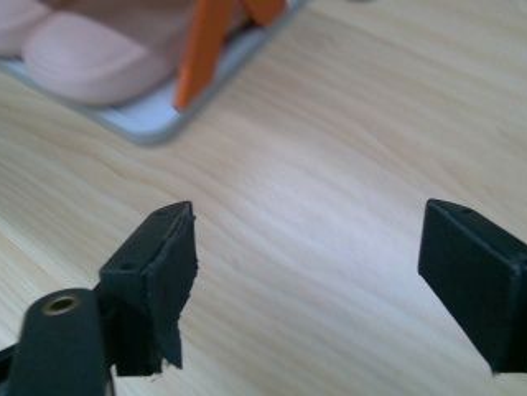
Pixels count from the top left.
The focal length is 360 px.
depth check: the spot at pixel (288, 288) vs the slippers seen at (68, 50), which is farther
the slippers seen at (68, 50)
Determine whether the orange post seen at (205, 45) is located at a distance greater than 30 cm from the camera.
no
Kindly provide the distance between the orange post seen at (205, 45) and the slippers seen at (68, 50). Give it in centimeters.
8.8 cm
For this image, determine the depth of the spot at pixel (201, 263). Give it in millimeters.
207 mm
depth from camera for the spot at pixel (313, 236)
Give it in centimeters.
21.5 cm
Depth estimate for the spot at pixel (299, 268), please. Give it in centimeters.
20.5 cm
